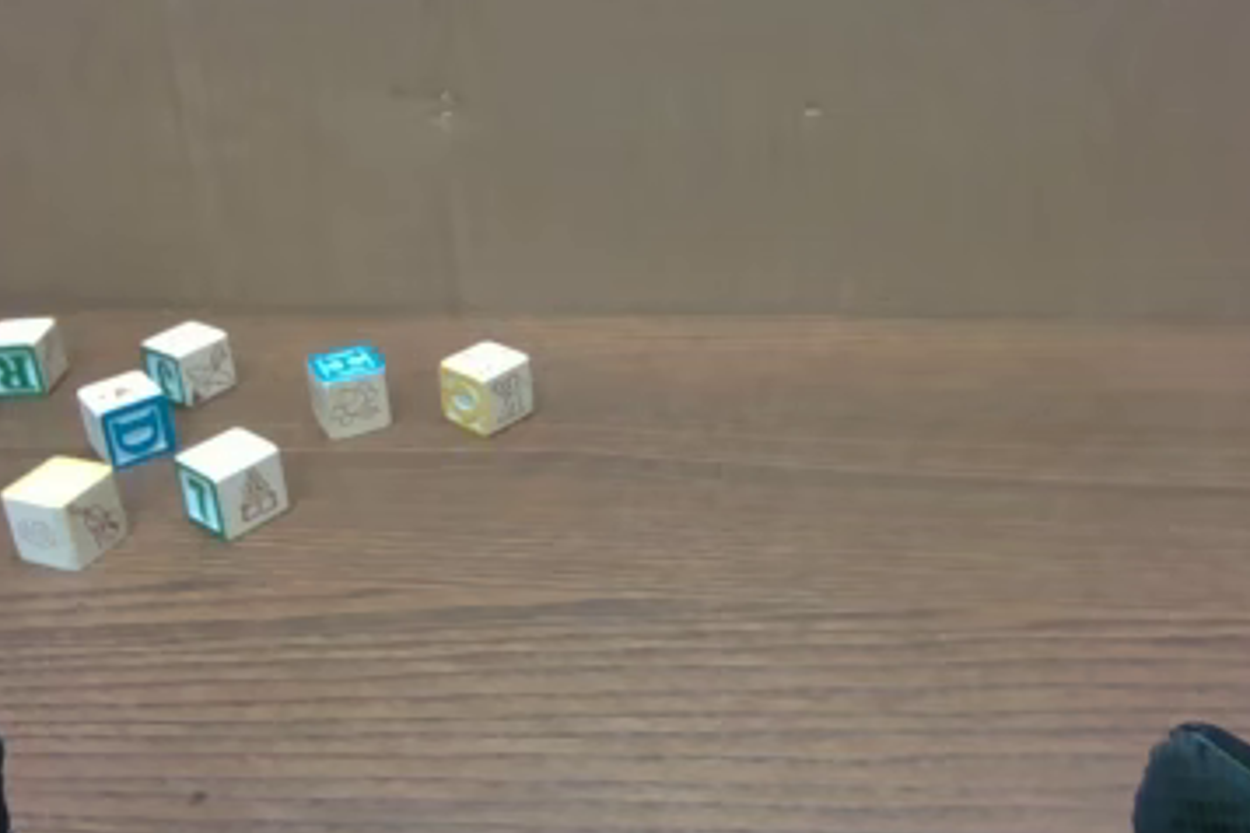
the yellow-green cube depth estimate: 43 cm
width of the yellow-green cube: 4 cm
